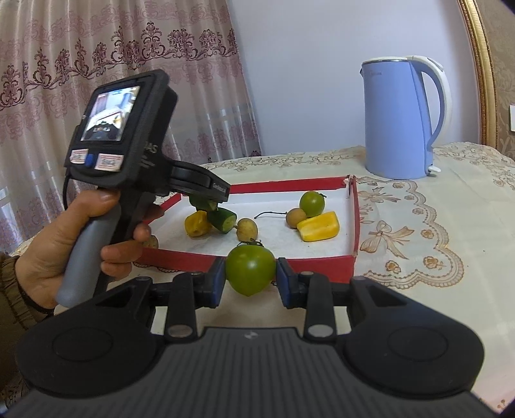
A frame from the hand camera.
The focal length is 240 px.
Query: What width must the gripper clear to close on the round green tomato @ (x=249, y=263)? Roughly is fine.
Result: around 30 mm
